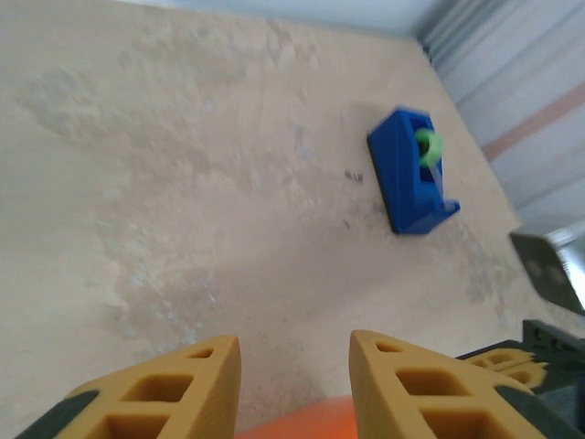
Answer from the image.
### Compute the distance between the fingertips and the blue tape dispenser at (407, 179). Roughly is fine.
That's about 38 cm.

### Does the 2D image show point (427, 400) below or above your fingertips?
Point (427, 400) appears below the fingertips in the 2D image.

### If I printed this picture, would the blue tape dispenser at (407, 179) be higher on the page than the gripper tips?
Yes.

